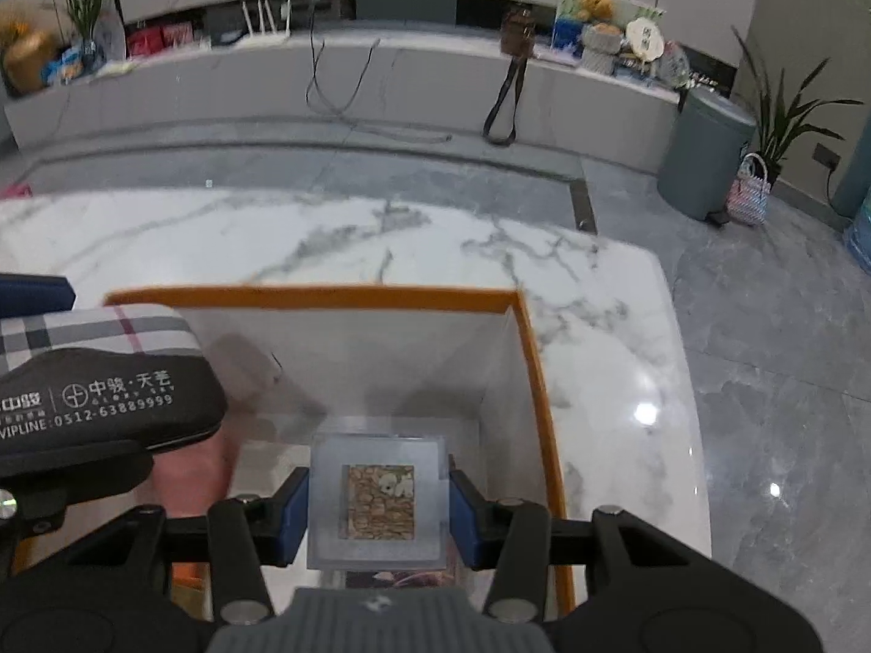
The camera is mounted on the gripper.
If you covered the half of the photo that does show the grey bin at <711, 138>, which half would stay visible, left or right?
Left.
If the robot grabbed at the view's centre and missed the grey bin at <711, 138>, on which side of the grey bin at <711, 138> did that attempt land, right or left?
Left.
